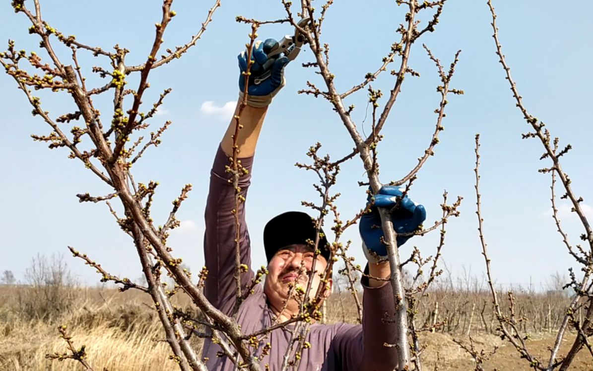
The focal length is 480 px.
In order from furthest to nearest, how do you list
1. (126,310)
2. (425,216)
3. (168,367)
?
(126,310), (168,367), (425,216)

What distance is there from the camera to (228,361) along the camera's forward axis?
2.19 m

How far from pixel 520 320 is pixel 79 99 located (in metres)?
2.23

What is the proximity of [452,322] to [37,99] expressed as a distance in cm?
1580

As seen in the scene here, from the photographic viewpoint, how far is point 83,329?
979 cm

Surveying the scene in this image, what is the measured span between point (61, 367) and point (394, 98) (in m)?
6.43

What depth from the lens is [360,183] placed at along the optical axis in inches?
69.7

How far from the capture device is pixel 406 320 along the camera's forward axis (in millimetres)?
1504

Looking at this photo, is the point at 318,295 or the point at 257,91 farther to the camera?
the point at 257,91

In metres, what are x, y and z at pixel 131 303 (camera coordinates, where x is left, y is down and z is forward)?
(4.21, 3.01, 12.20)

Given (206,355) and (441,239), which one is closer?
(441,239)

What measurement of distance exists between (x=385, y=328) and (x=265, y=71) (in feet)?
4.17

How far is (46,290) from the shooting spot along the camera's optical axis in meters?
12.4

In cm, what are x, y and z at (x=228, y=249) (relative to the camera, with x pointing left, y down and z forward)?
(34, 32, 238)

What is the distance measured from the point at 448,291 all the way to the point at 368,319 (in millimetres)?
16380

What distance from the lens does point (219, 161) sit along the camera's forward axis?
2.31 meters

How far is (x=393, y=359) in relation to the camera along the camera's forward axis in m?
2.05

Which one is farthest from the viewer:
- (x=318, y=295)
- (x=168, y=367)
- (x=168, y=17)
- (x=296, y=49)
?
(x=168, y=367)

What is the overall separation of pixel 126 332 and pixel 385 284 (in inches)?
327

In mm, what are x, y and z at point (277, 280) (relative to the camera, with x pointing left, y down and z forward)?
(105, 526, 2656)

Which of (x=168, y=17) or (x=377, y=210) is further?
(x=377, y=210)

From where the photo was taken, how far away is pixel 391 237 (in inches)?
61.9

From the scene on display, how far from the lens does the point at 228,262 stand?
2.40 metres
